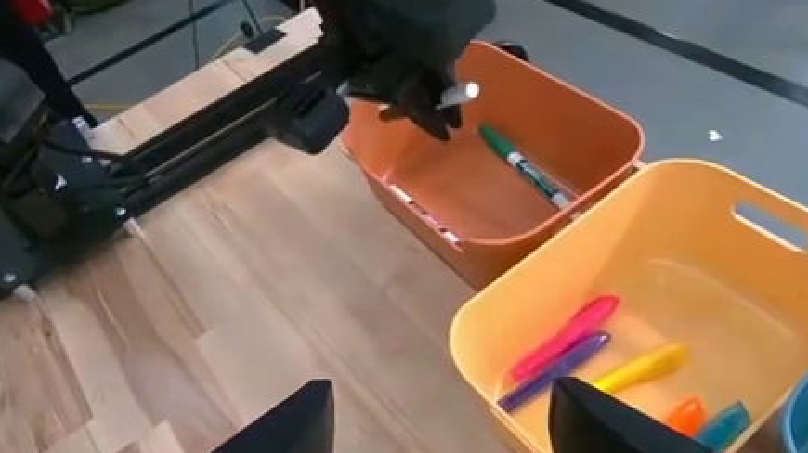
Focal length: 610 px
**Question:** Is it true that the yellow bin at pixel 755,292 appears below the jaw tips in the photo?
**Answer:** No.

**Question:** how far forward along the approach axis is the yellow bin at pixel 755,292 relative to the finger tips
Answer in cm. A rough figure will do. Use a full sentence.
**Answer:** The approach-axis offset between the TCP and the yellow bin at pixel 755,292 is 26 cm.

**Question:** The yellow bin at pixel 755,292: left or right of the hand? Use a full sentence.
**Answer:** Horizontally, the yellow bin at pixel 755,292 is offset from the gripper to the right.

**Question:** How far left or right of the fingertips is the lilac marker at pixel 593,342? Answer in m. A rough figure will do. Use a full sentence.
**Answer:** The side offset from the fingertips to the lilac marker at pixel 593,342 works out to 0.12 m right.

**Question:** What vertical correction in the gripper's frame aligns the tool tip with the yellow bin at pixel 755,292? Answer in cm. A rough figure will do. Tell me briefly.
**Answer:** Move 7 cm down.

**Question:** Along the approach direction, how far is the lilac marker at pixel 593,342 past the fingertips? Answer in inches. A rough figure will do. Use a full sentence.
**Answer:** Projected onto the approach axis, the distance from the fingertips to the lilac marker at pixel 593,342 comes to 10 in.

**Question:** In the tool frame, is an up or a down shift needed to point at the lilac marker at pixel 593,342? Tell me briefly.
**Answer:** Shift down.

